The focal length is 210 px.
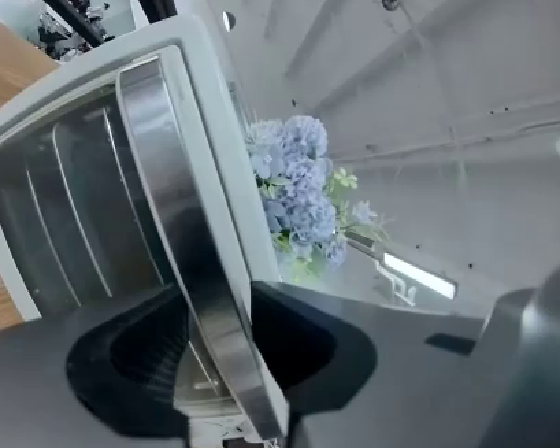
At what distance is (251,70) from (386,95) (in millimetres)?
4537

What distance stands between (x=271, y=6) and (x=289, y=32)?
3.096 feet

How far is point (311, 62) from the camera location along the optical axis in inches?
160.04

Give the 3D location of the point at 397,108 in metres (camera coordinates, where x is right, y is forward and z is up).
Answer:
(1.824, 2.724, 1.561)

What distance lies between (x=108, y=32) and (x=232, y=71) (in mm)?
5654

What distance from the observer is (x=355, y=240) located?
3.832m

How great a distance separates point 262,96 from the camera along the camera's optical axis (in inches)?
226.13

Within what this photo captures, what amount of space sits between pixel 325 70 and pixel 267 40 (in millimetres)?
2884

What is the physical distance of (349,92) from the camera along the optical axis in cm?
347.0

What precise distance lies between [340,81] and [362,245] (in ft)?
10.112

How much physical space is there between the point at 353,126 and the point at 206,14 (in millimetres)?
5946

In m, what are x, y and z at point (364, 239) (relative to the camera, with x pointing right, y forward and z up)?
(1.433, 3.622, -0.275)

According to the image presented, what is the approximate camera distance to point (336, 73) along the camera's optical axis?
140.23 inches

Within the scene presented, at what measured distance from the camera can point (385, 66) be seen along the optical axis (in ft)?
8.222

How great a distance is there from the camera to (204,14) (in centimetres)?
422.1

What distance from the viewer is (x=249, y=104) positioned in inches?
230.08

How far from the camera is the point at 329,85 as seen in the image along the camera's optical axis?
12.881 ft

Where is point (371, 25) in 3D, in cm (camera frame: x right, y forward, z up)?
(162.3, 228.4, 279.4)
